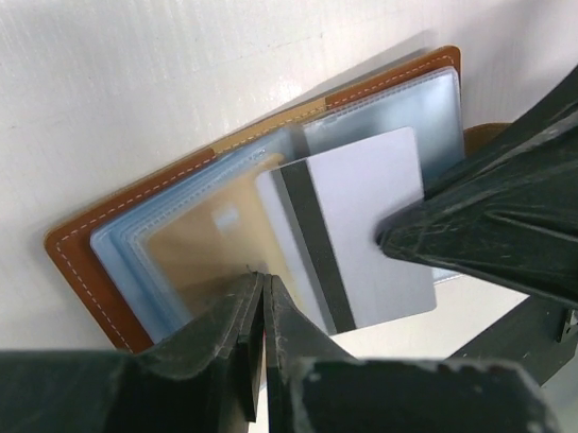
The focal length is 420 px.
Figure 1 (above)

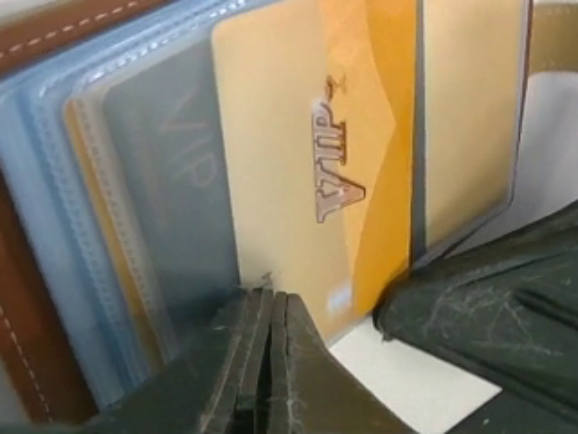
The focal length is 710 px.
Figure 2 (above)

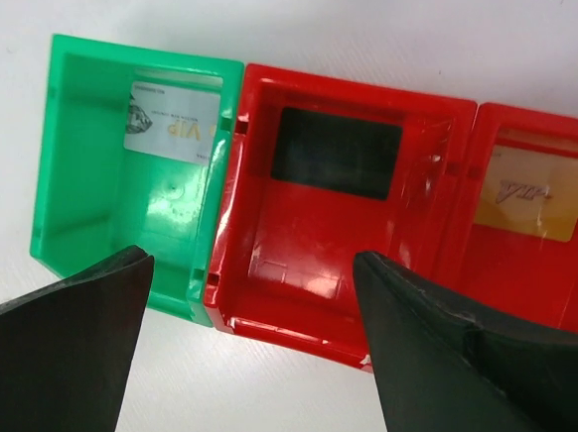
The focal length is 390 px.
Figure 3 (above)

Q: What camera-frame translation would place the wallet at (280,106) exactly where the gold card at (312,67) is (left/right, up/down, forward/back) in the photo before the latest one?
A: 0.2 inches to the right / 0.3 inches up / 0.0 inches forward
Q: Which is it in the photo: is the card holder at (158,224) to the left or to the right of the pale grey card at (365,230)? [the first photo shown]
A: left
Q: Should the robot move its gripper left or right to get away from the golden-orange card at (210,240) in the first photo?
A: right
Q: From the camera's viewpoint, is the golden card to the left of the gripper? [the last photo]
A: no
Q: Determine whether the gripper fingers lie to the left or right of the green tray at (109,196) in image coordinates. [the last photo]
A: right
